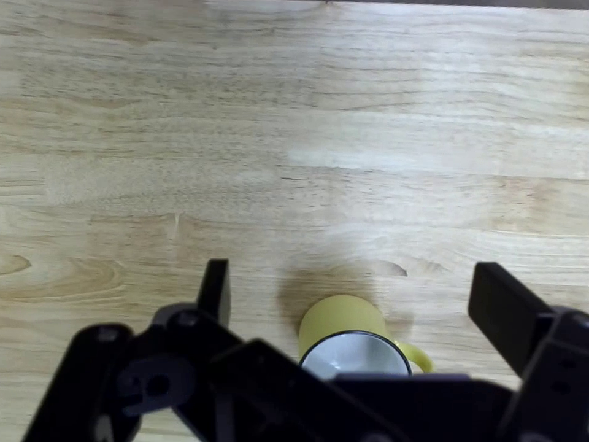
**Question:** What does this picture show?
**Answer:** A black robotic gripper is positioned over a light wooden surface with a yellow mug with a white interior between its fingers.

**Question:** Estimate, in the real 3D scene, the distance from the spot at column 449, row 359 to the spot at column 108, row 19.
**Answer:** 45.3 cm

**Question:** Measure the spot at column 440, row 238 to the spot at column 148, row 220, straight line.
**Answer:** 27.7 cm

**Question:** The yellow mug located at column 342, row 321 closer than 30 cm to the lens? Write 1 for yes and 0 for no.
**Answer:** 0

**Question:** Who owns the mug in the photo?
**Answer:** The photo can't tell who owns the mug.

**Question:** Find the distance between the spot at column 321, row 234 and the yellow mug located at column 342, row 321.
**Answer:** 8.9 cm

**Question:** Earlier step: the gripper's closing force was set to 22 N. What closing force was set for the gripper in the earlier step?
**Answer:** The gripper's closing force was set to 22 N.

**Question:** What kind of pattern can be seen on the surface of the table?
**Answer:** The table has a wood grain pattern.

